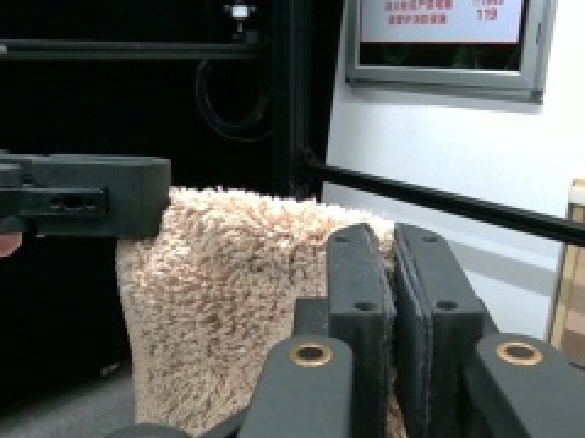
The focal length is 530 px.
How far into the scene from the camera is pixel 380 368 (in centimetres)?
7.8

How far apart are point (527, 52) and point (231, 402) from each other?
1300mm

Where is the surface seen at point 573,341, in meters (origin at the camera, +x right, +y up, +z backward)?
(0.821, -0.357, -1.478)

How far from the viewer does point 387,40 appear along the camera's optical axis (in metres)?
1.542

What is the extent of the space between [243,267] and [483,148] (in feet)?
4.429

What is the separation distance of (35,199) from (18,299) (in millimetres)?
1492

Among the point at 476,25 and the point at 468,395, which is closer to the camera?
the point at 468,395

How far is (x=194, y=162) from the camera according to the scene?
60.24 inches

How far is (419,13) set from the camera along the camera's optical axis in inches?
56.96

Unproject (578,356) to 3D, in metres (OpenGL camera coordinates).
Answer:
(0.879, -0.421, -1.552)

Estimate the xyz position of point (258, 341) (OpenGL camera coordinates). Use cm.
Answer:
(-1.1, -3.9, -17.0)

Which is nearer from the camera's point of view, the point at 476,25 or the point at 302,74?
the point at 476,25

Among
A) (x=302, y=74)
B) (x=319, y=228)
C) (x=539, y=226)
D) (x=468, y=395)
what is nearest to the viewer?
(x=468, y=395)

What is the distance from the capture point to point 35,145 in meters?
1.245

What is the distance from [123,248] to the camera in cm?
18.5

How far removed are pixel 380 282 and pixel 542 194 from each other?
4.487 ft

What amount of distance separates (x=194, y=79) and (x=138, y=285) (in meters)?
1.361

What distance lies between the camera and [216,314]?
0.174 meters

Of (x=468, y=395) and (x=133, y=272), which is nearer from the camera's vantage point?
(x=468, y=395)

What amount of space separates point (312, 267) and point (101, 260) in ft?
5.144

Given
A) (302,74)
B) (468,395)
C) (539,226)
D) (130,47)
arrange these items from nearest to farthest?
(468,395) < (539,226) < (130,47) < (302,74)

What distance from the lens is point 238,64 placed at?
153.1cm

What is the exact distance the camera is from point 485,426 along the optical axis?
6.9cm
